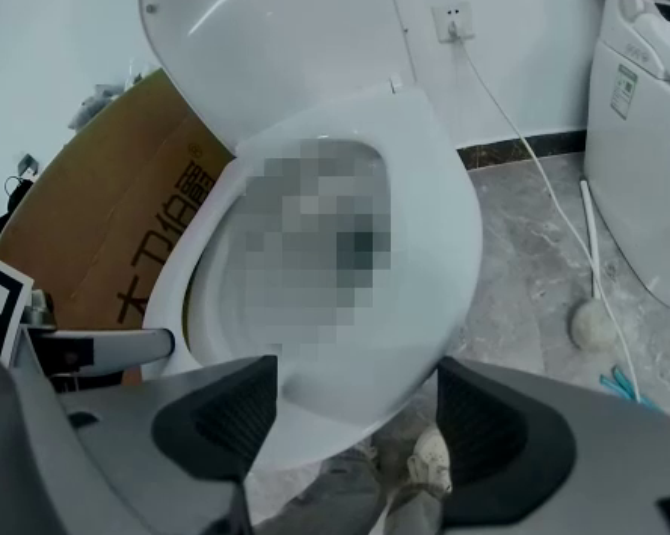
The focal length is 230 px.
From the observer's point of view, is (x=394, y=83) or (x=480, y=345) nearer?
(x=394, y=83)

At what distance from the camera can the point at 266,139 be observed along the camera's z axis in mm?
335

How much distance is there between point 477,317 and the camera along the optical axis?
45.0 centimetres

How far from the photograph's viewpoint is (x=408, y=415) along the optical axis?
0.426 meters

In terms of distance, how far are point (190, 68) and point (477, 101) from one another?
64.1 cm

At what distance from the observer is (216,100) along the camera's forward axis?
30.1 cm

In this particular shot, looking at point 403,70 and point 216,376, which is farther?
point 403,70

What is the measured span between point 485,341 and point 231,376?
0.515 m

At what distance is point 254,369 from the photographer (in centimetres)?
7.9

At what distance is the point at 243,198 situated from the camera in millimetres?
232

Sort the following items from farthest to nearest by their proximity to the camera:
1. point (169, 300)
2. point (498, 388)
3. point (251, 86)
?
1. point (251, 86)
2. point (169, 300)
3. point (498, 388)

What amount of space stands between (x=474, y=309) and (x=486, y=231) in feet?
0.717

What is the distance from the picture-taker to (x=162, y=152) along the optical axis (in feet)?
1.148

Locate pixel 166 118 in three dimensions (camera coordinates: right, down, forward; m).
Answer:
(-0.346, -0.289, 0.348)

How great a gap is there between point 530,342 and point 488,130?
22.48 inches

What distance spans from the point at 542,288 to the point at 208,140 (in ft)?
2.761

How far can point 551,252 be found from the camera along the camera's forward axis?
1.378ft

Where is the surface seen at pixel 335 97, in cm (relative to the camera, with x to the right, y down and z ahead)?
(-0.3, -25.5, 28.8)

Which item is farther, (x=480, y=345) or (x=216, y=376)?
(x=480, y=345)

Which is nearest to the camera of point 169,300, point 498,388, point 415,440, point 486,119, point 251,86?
point 498,388

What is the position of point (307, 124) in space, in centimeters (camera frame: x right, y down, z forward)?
(-4.4, -21.0, 29.7)

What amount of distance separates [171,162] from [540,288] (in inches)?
32.81

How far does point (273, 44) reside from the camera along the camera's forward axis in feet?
0.743
